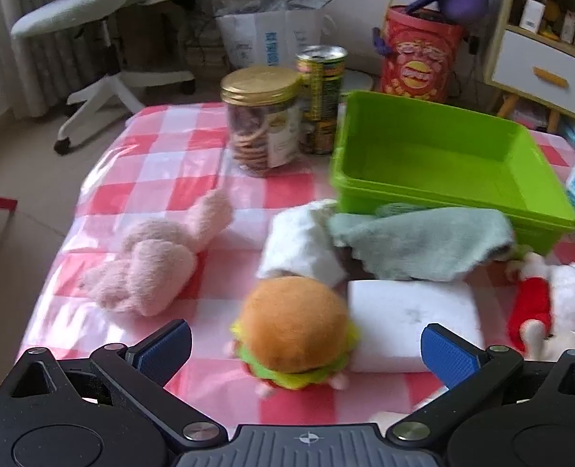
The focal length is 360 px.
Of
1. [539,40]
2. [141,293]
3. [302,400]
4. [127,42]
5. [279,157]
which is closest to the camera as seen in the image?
[302,400]

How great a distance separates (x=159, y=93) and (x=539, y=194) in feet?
4.33

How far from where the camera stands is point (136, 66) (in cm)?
146.2

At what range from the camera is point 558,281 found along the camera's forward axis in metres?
0.24

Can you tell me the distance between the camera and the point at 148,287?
263mm

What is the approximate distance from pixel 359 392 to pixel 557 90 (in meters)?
1.12

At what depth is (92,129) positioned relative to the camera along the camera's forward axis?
1.11 m

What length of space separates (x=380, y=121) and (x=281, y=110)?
0.16m

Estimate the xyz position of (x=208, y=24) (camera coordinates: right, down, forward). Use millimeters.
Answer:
(-294, -760, 1113)

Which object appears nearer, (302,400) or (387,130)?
(302,400)

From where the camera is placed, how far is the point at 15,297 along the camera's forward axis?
2.178 ft

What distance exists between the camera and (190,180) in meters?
0.41

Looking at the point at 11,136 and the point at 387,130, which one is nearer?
the point at 387,130

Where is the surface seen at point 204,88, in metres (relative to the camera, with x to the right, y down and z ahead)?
(-0.325, -0.556, 1.269)

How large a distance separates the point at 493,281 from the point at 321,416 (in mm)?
206

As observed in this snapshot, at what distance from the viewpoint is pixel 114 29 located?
1.26m

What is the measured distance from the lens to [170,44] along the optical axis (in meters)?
1.56

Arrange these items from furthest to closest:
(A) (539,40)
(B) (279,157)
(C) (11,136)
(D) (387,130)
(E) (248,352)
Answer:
1. (C) (11,136)
2. (A) (539,40)
3. (D) (387,130)
4. (B) (279,157)
5. (E) (248,352)

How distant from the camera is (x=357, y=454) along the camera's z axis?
5.3 cm

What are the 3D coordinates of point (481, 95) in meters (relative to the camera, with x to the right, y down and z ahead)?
(0.717, -0.523, 1.119)

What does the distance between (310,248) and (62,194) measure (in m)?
0.92

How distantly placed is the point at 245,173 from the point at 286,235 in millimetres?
147

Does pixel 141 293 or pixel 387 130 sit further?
pixel 387 130
